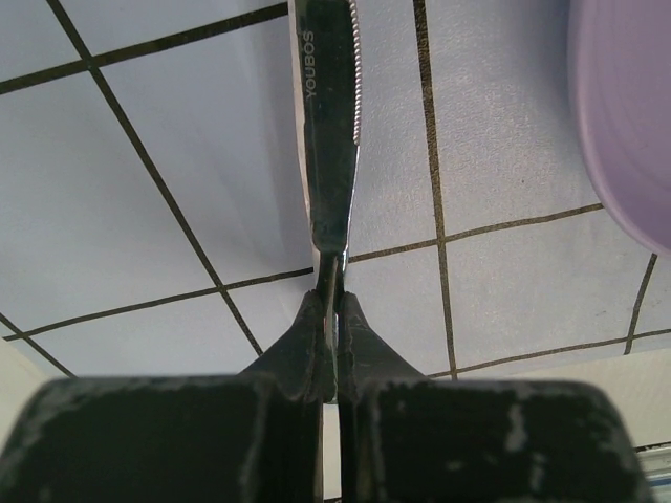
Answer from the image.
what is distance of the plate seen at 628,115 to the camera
It's 11.0 centimetres away.

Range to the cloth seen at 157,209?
13.0 centimetres or so.

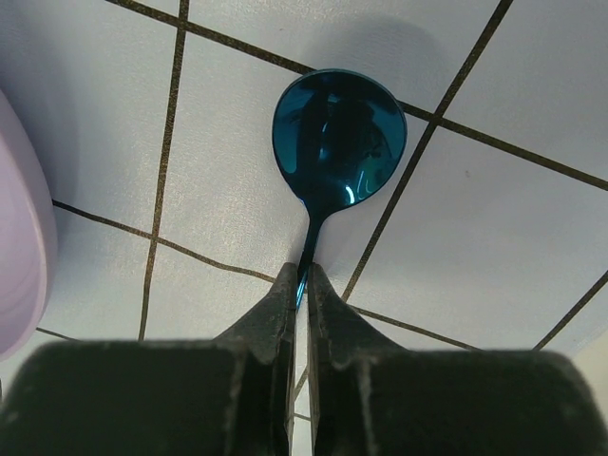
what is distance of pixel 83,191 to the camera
It's 14.5 centimetres away.

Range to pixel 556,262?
13.4 centimetres or so.

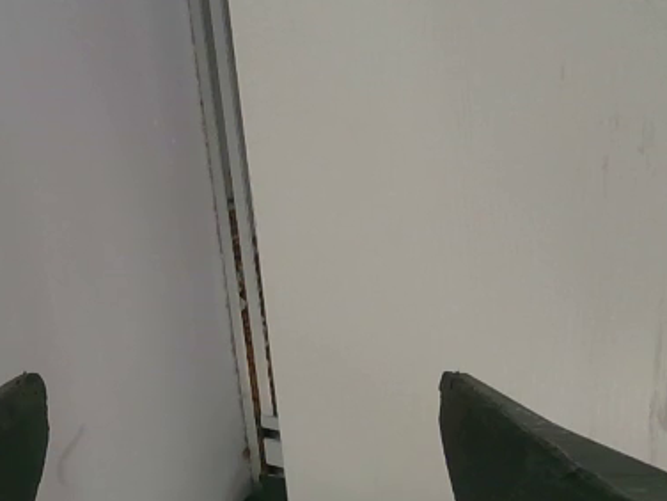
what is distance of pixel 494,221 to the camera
It's 36.0 centimetres away.

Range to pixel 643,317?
33.7 centimetres or so.

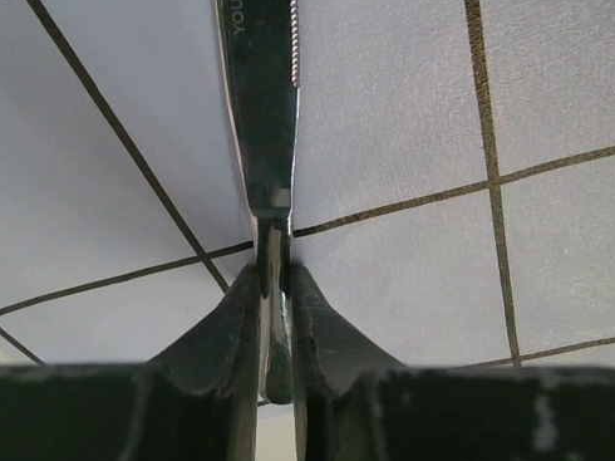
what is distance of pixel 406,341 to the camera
It's 17.3 centimetres away.

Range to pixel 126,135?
11.6 centimetres or so.

